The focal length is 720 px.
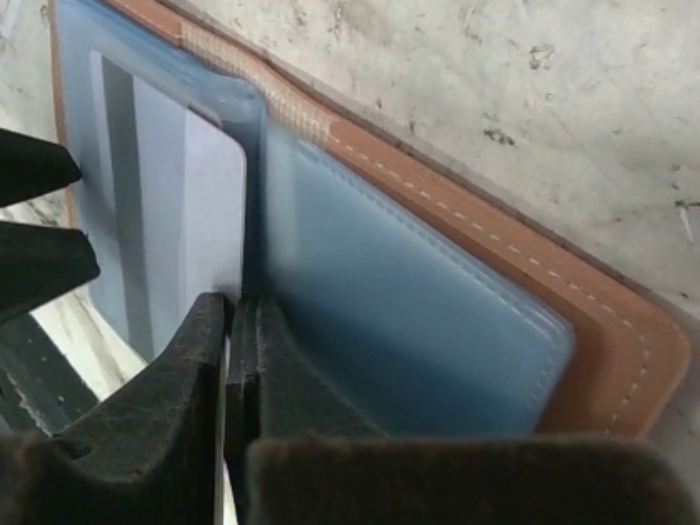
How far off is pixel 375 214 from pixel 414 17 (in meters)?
0.030

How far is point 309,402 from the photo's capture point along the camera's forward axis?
89mm

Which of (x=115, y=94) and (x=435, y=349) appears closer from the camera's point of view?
(x=435, y=349)

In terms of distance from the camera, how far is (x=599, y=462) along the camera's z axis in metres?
0.035

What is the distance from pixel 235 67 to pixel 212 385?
61 millimetres

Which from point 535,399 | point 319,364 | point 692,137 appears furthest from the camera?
point 319,364

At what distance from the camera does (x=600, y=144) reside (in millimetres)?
88

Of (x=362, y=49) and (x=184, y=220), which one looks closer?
(x=362, y=49)

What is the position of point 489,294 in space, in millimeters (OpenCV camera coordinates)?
(19, 4, 101)

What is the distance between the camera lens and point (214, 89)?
12.8 centimetres

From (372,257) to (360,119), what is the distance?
2.2 centimetres

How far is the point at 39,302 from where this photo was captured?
16.4cm

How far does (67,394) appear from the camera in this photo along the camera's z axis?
29.8cm

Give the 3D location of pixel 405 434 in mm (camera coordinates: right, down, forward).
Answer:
(9, 28, 124)

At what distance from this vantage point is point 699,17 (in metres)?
0.075

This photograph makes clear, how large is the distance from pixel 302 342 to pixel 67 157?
0.084 m

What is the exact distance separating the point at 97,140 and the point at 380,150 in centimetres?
8.4

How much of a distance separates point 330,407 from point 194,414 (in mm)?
16

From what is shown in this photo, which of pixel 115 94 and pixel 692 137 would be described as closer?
pixel 692 137

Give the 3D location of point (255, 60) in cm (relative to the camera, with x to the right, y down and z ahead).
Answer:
(-1.7, -3.6, 12.6)

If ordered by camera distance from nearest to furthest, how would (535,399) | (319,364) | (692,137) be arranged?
(692,137) → (535,399) → (319,364)

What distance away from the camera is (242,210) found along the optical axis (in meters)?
0.131

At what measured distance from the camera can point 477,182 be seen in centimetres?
10.3
